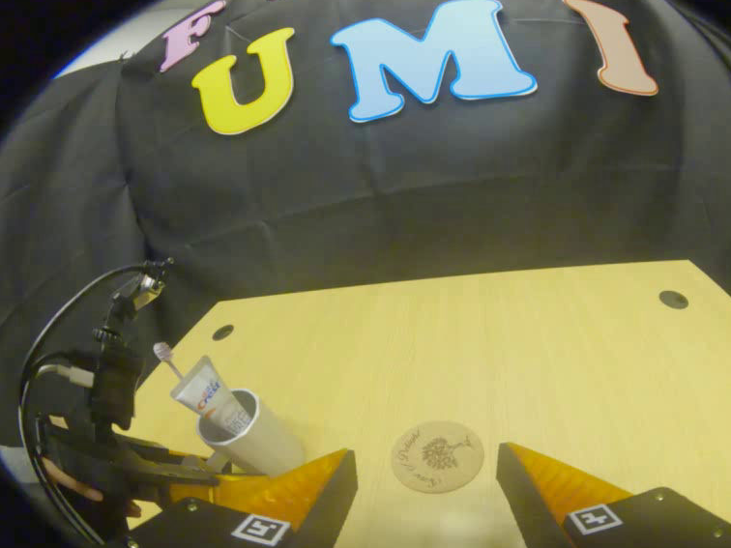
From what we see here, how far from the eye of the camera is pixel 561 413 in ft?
0.769

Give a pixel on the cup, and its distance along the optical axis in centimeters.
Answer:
(250, 444), 20.8 centimeters

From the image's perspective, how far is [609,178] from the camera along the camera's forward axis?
0.393 metres

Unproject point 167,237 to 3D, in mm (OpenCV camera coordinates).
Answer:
(-616, -149, 813)

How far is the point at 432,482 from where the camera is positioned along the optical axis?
0.211 m

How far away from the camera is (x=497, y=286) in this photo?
19.28 inches

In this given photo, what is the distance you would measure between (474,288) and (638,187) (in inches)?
15.30

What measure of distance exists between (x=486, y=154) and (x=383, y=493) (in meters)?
0.562

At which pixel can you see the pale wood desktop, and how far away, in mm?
(571, 360), 291 mm

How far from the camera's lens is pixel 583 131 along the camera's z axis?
1.227 feet

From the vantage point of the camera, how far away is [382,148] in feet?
1.787

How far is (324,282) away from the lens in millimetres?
733

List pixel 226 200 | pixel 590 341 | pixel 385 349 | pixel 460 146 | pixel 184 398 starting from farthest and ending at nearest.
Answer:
pixel 226 200 > pixel 460 146 > pixel 385 349 > pixel 590 341 > pixel 184 398

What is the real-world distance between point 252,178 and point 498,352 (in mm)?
653

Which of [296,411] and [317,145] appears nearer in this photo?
[296,411]

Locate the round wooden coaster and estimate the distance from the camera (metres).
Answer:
[437, 456], 0.235 metres

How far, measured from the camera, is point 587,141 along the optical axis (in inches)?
14.95

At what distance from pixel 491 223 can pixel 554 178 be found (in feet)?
0.500

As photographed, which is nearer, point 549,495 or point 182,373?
point 549,495

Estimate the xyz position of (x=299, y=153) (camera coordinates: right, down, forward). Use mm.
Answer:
(-149, -294, 611)
